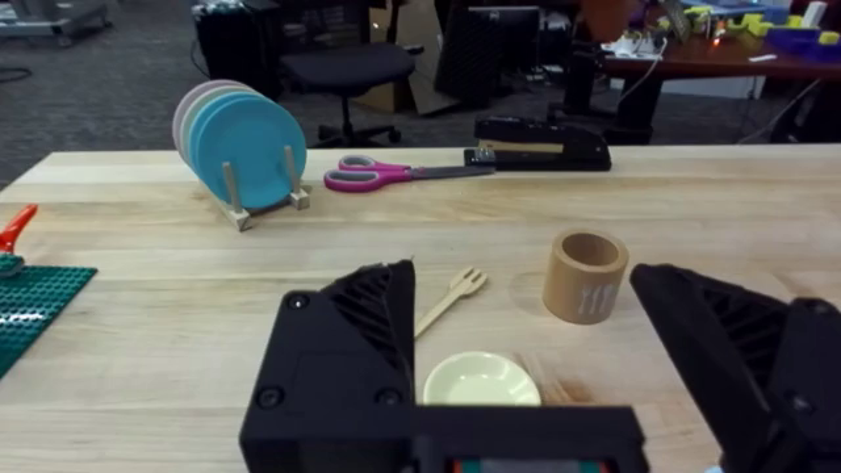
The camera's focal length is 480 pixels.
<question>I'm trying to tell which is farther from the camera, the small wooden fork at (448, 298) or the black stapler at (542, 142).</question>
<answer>the black stapler</answer>
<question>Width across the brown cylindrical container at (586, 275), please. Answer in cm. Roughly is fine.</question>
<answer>~5 cm</answer>
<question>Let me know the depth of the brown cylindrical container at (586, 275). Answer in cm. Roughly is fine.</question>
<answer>~37 cm</answer>
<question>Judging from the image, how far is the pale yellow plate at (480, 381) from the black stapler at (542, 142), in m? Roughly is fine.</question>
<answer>~0.35 m</answer>
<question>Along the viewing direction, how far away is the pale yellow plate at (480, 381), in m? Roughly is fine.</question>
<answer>~0.35 m</answer>
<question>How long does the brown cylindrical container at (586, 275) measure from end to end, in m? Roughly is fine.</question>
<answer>~0.08 m</answer>
